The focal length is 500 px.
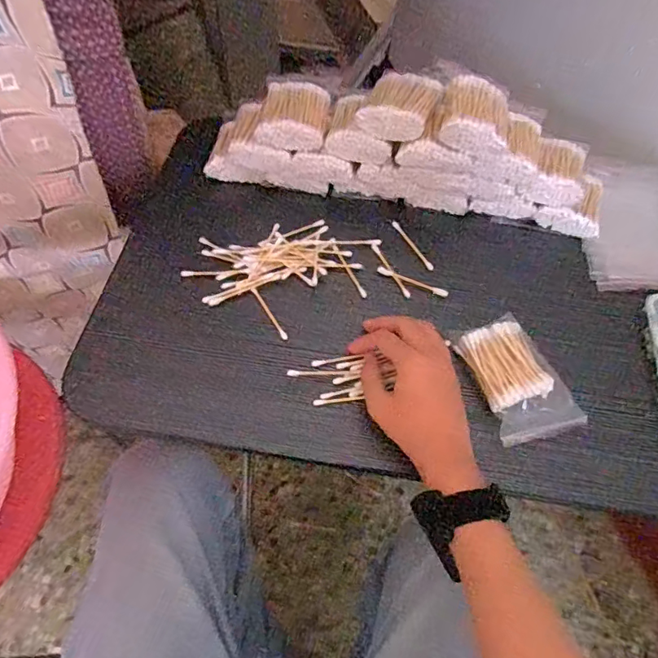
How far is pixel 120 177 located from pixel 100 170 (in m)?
0.023

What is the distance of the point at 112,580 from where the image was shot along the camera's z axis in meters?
0.453

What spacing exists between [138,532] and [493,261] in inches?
17.15

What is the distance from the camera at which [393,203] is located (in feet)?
1.761

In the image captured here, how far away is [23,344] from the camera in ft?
2.436

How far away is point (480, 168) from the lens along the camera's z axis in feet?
1.555

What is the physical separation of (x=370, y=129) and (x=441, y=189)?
92mm

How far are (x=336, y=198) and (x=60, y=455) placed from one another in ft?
1.201

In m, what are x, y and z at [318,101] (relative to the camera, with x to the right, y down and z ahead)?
(-0.009, -0.223, 0.502)

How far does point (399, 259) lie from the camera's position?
499mm

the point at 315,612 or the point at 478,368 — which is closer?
the point at 478,368

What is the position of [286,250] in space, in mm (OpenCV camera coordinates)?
(-41, -76, 491)

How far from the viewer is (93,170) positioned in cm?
53.3

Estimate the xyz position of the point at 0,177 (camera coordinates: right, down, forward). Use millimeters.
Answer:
(-318, -146, 503)

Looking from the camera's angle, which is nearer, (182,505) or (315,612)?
(182,505)

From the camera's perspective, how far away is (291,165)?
51.5 centimetres

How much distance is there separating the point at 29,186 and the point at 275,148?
0.251 metres

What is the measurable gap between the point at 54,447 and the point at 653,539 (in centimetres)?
84.9

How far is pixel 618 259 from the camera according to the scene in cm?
49.8

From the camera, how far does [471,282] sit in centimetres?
49.2

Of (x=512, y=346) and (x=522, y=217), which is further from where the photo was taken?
(x=522, y=217)

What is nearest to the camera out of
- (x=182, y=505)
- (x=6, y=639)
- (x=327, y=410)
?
(x=327, y=410)

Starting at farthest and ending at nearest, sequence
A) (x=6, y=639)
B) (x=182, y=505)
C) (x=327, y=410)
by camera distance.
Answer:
(x=6, y=639) → (x=182, y=505) → (x=327, y=410)
